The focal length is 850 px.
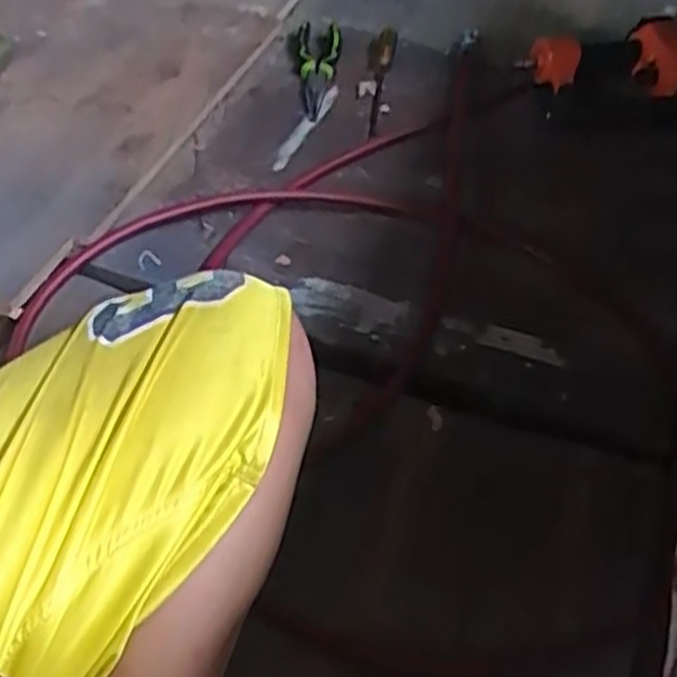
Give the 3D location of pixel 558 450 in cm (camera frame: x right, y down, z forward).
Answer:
(18.1, 9.3, 70.6)

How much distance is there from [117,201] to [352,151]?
0.904ft

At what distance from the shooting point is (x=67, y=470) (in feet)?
1.498

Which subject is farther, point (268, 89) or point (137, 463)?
point (268, 89)

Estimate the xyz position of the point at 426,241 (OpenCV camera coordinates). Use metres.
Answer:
(0.089, -0.098, 0.881)

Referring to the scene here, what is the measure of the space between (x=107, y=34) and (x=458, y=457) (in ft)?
2.426

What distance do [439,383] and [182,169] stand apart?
1.263 feet

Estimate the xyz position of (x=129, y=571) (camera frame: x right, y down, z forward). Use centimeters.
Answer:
(-11.4, 12.7, 45.6)

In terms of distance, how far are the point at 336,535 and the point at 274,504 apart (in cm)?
19.3

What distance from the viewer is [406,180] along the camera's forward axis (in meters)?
0.964

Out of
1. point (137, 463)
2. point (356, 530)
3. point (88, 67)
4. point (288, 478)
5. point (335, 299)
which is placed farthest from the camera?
point (88, 67)

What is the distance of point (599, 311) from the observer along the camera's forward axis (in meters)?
0.921

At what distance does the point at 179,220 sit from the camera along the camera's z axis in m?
0.867

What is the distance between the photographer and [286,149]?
984 mm

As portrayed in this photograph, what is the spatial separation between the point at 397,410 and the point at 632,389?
0.653 ft

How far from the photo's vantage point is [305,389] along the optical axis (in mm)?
561

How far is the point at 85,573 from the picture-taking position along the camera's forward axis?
44.7 centimetres

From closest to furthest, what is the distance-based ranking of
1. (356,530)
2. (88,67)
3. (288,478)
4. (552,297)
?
(288,478)
(356,530)
(552,297)
(88,67)

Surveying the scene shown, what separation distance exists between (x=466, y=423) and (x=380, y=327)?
120mm

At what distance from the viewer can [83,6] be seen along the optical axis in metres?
1.178

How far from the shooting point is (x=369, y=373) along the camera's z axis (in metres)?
0.755

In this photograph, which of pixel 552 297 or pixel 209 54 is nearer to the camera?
pixel 552 297

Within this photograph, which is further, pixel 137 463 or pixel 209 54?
pixel 209 54
